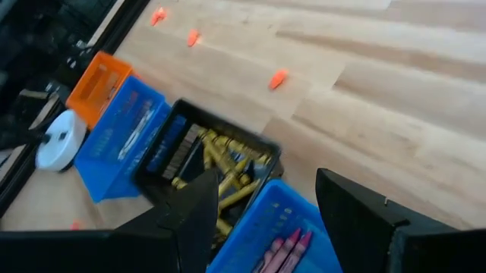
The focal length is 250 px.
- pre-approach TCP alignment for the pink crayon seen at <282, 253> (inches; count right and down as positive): 0.7, 4.4
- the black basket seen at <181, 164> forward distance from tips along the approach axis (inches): 7.3
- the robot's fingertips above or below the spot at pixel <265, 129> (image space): below
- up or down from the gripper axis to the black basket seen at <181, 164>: down
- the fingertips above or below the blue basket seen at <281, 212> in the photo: above
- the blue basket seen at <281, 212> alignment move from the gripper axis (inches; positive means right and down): 0.7, 3.0
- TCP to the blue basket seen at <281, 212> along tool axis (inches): 3.0
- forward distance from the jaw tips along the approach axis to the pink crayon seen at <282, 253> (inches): 2.5
